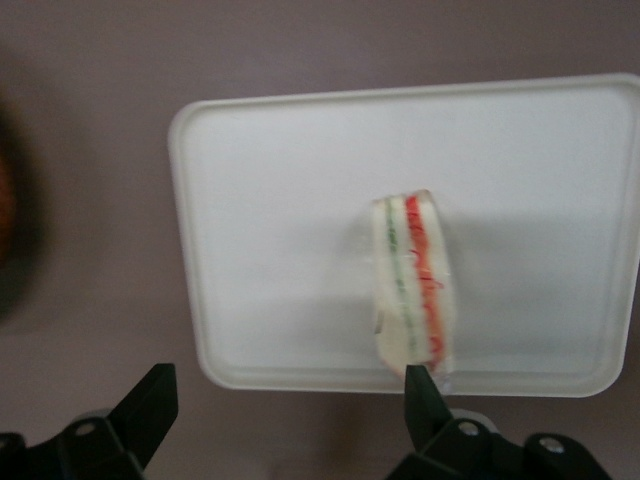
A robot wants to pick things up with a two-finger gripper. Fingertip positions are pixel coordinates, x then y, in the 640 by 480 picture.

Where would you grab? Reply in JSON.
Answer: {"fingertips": [[361, 287], [460, 285]]}

